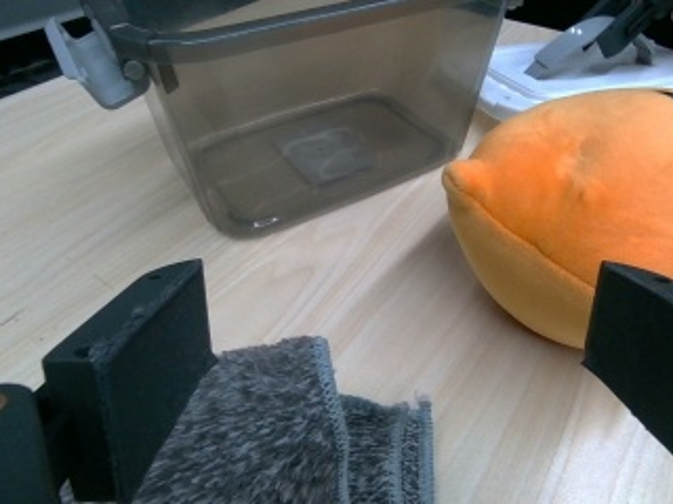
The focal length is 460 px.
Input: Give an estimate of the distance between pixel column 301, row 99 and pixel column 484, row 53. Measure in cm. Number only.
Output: 12.8
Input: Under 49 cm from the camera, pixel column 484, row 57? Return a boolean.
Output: true
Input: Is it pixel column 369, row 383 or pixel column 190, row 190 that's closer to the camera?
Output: pixel column 369, row 383
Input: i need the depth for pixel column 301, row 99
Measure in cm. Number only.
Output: 23.4
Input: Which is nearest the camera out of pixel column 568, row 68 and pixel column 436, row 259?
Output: pixel column 436, row 259
